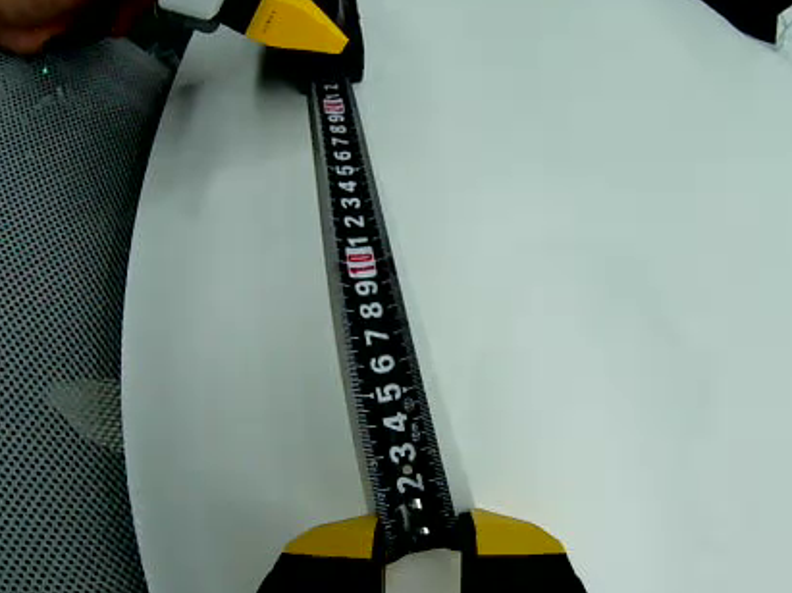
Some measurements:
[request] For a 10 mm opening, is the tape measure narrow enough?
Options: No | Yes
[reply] No
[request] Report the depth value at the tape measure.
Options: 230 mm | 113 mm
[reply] 113 mm
